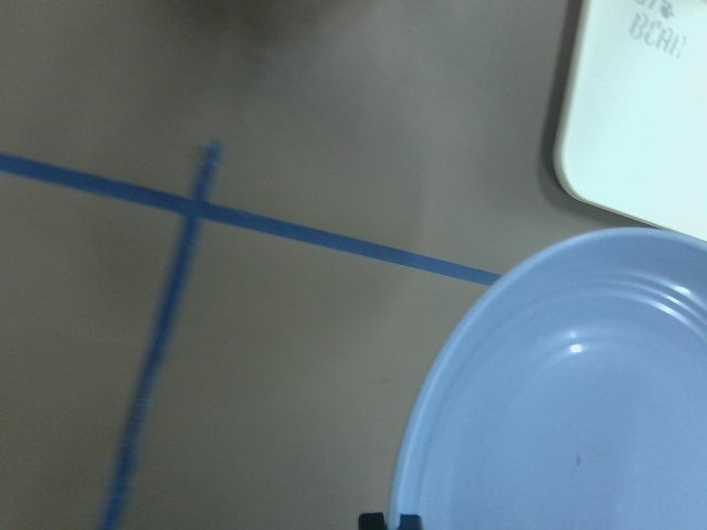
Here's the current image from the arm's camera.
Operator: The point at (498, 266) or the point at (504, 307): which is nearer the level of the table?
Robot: point at (498, 266)
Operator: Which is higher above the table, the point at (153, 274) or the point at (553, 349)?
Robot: point at (553, 349)
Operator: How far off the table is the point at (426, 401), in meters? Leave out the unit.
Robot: 0.162
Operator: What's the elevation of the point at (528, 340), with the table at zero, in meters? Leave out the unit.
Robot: 0.160
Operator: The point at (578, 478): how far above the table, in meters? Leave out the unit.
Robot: 0.169
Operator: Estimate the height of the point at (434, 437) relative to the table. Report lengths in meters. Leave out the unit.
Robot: 0.158
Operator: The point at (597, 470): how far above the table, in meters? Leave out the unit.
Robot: 0.170
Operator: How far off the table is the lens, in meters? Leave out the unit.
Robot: 0.310
